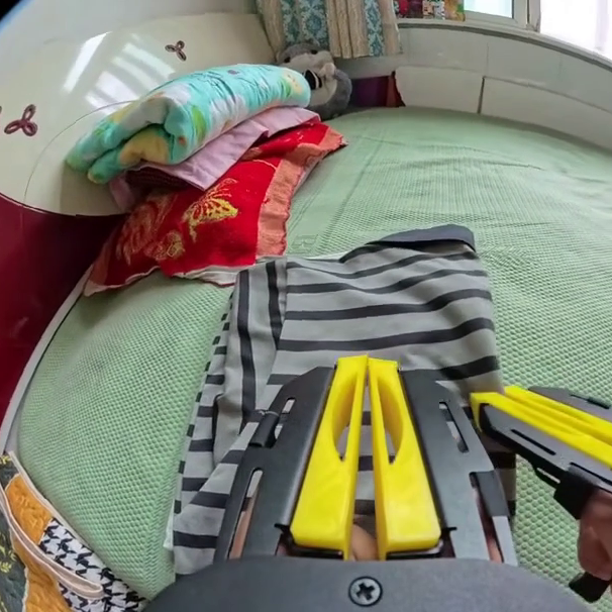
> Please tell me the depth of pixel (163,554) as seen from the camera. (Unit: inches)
9in.
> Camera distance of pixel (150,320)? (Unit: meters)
0.49m.
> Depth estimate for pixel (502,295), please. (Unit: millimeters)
318mm.
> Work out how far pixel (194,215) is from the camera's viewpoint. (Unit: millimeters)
528mm.
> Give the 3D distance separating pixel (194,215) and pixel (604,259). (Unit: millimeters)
750mm.
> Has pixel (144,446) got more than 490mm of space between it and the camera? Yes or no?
No.
